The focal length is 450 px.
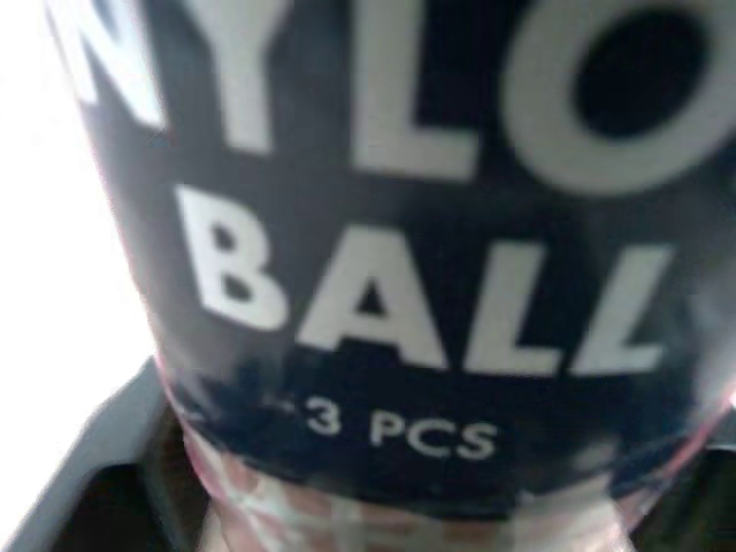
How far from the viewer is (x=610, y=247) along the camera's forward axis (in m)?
0.041

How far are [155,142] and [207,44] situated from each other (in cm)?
1.2

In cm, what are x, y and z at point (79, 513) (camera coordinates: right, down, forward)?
(-3.4, 2.8, 5.3)

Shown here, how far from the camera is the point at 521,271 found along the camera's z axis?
4.2cm

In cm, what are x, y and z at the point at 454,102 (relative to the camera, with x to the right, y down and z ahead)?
(0.7, -1.3, 3.5)

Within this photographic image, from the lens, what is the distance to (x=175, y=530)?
62mm

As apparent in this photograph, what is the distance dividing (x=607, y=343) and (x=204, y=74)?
46 millimetres

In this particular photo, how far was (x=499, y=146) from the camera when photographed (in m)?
0.037

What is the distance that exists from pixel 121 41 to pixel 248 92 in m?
0.013

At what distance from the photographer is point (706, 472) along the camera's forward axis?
0.058 m

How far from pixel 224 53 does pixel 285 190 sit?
12mm

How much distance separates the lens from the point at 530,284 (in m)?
0.043

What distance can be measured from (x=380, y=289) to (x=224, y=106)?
22 millimetres

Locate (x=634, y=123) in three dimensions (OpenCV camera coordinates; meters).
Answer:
(0.021, -0.012, 0.035)

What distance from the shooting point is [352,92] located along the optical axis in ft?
0.118

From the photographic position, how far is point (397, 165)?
0.038 metres

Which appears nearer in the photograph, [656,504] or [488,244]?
[488,244]

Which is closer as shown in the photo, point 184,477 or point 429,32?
point 429,32

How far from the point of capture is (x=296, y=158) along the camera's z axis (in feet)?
0.131
